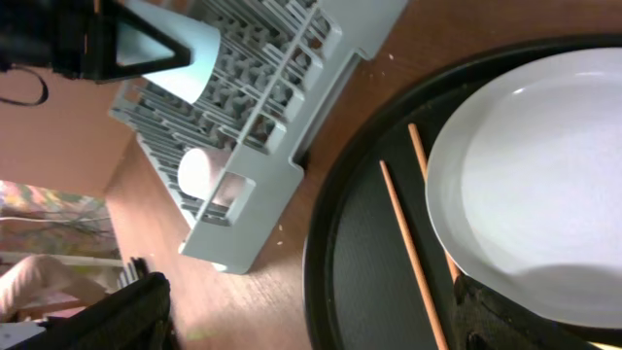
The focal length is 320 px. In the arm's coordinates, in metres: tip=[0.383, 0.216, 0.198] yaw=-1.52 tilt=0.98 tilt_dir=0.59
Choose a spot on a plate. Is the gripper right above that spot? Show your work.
Plate: at (523, 188)
Where the gripper would land: (467, 295)
Error right in the picture ≈ 0.053 m
Error up in the picture ≈ 0.076 m
Picture right, in the arm's axes = (cos(yaw), sin(yaw)) = (cos(-1.52), sin(-1.52)) = (0.051, -0.999)
Picture up, in the arm's axes = (-sin(yaw), cos(yaw)) = (0.999, 0.051)
Move = error right × picture right + error up × picture up = 0.053 × (0.051, -0.999) + 0.076 × (0.999, 0.051) = (0.079, -0.049) m
New position = tip + move = (0.383, 0.216) + (0.079, -0.049) = (0.462, 0.167) m
Distance to move = √(0.079² + (-0.049)²) = 0.093 m
Lined up (within 0.02 m)? 0.093 ≥ 0.02, so no
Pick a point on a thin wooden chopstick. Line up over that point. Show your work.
Thin wooden chopstick: at (429, 302)
Where the gripper would land: (467, 295)
Error right in the picture ≈ -0.030 m
Error up in the picture ≈ -0.005 m
Picture right, in the arm's axes = (cos(yaw), sin(yaw)) = (cos(-1.52), sin(-1.52)) = (0.051, -0.999)
Picture up, in the arm's axes = (-sin(yaw), cos(yaw)) = (0.999, 0.051)
Move = error right × picture right + error up × picture up = -0.030 × (0.051, -0.999) + (-0.005) × (0.999, 0.051) = (-0.007, 0.030) m
New position = tip + move = (0.383, 0.216) + (-0.007, 0.030) = (0.376, 0.246) m
Distance to move = √((-0.007)² + 0.030²) = 0.031 m
Lined up to begin with (within 0.02 m)? 0.031 ≥ 0.02, so no
